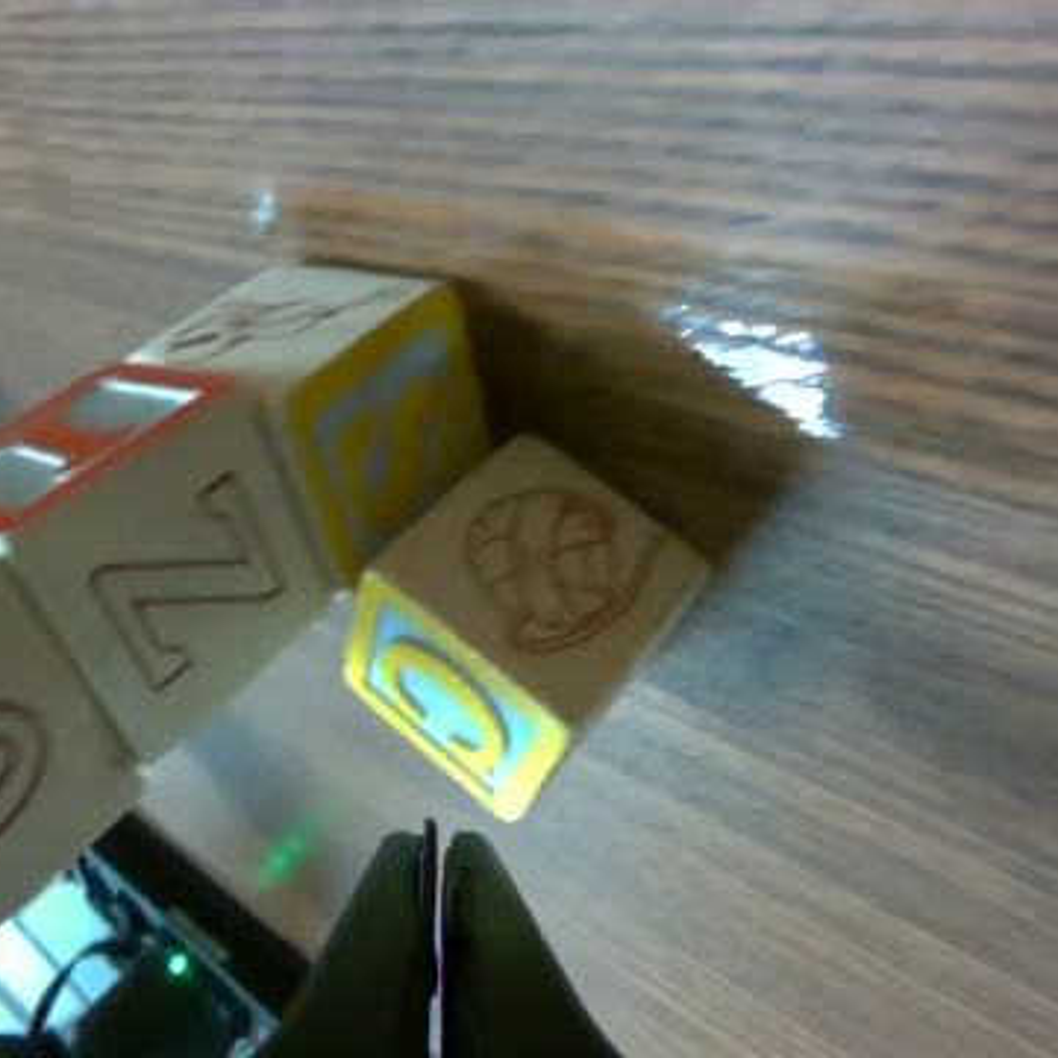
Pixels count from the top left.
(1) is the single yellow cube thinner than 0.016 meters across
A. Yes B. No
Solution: B
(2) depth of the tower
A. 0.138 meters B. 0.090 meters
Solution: B
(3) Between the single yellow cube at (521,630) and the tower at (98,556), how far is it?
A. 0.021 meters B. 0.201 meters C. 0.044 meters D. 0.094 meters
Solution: C
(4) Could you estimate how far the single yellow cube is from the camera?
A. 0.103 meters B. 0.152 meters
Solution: A
